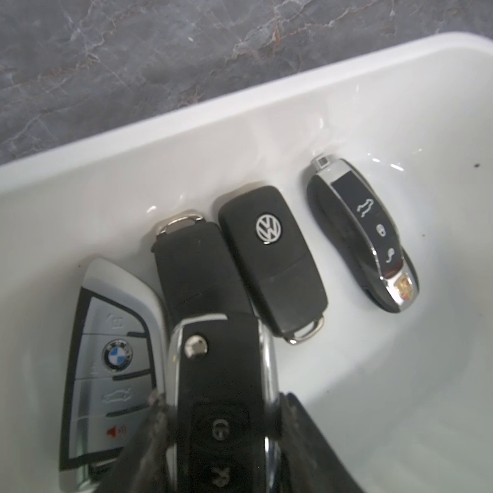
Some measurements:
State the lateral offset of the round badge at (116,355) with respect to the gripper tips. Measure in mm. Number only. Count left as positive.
41

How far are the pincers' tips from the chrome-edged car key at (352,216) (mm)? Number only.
97

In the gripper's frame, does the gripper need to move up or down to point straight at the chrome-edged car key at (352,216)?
up

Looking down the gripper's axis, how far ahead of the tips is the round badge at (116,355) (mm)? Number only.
15

